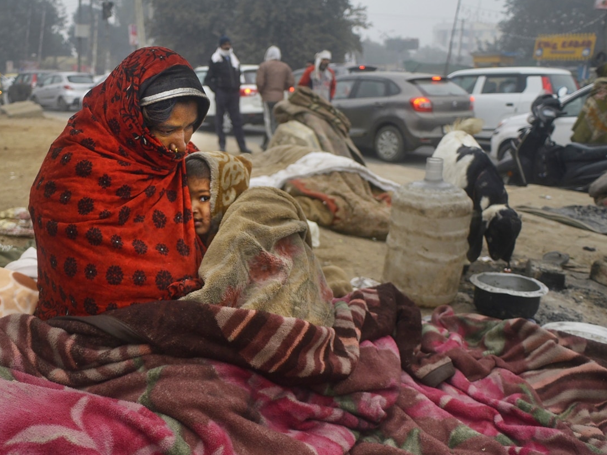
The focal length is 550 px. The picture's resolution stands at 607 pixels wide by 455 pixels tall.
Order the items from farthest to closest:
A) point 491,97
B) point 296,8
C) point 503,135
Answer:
point 296,8, point 491,97, point 503,135

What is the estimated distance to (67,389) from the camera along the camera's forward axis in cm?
159

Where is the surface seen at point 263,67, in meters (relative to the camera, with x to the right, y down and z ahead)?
(-0.70, -2.77, 9.52)

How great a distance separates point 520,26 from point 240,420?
143ft

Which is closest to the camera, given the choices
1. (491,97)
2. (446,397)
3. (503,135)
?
(446,397)

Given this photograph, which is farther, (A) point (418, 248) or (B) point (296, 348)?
(A) point (418, 248)

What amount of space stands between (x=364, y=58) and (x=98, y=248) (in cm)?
8122

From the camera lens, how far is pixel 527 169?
8120 millimetres

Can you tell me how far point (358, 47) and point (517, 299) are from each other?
2734cm

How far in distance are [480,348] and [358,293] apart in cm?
72

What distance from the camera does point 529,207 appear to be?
651 centimetres

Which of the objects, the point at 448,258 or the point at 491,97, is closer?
the point at 448,258

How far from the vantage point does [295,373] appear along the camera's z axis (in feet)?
6.18

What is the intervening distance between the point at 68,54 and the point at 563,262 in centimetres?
5872

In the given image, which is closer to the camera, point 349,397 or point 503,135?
point 349,397

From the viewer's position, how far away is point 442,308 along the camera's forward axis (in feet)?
10.8

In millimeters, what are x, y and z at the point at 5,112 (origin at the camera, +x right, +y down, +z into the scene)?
(-8410, -3254, 15626)

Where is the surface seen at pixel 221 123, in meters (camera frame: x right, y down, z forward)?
(-1.34, -1.69, 8.98)

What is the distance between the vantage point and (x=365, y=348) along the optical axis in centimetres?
231

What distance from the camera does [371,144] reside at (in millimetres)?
10278

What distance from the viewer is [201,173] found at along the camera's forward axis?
2222 mm

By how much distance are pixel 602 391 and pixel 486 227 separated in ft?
5.91

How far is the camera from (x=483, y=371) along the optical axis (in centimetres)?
251
